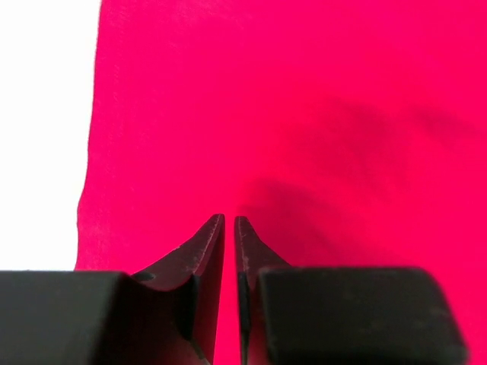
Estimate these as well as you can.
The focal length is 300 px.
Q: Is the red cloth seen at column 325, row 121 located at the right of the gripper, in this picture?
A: Yes
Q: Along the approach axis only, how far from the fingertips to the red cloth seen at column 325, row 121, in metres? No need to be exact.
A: 0.05 m or so.
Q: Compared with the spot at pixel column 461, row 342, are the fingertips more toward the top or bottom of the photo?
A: The fingertips are nearer the top of the photo than the spot at pixel column 461, row 342.
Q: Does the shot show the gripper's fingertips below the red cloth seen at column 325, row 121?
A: Yes.
